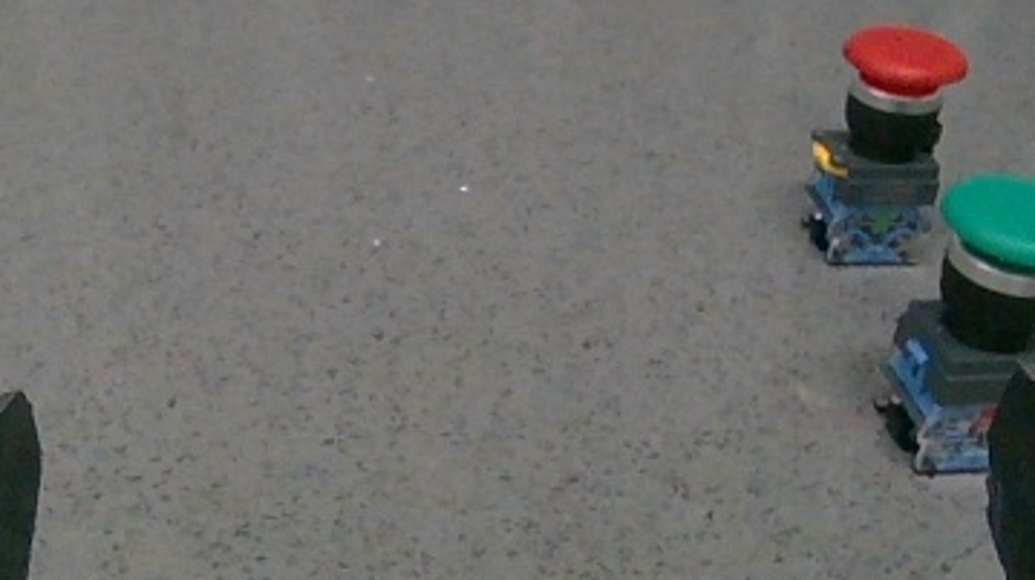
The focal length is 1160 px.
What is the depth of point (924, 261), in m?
0.40
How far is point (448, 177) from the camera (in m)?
0.45
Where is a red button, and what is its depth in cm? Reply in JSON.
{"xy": [912, 62], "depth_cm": 36.8}
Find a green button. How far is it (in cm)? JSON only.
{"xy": [1027, 226], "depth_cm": 28.1}
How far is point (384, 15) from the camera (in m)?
0.61
